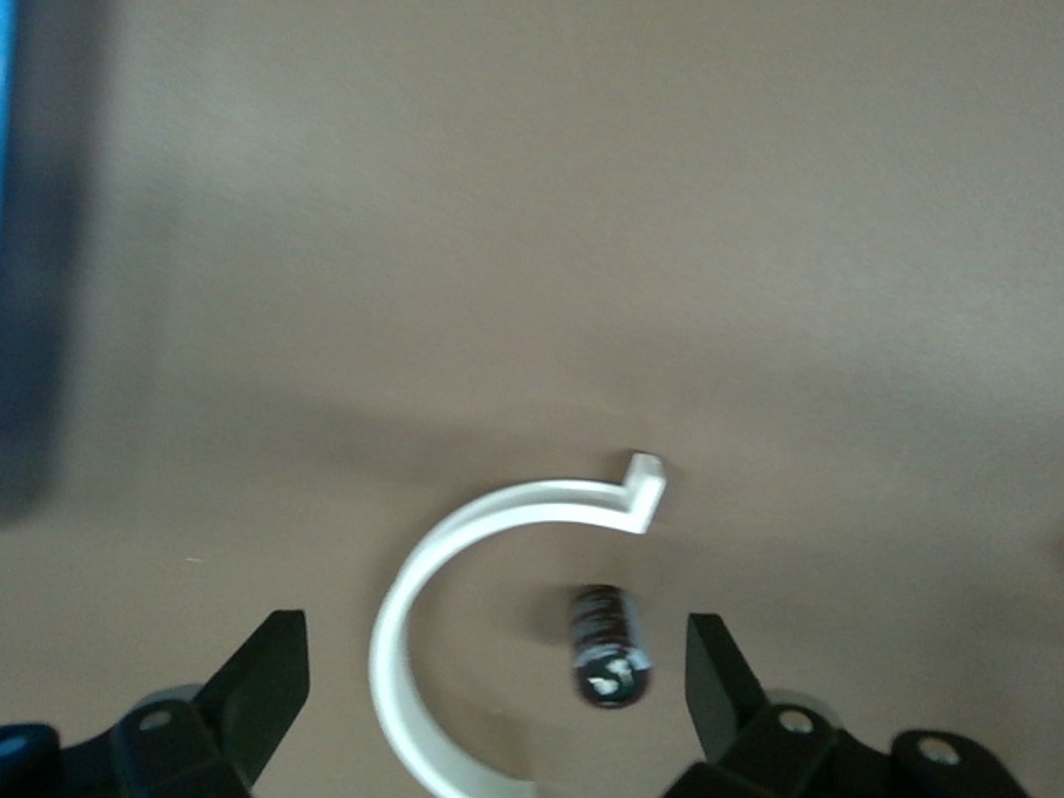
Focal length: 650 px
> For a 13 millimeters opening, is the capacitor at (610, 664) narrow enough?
no
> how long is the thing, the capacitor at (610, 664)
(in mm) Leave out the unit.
51
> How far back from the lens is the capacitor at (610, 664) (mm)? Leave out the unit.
239
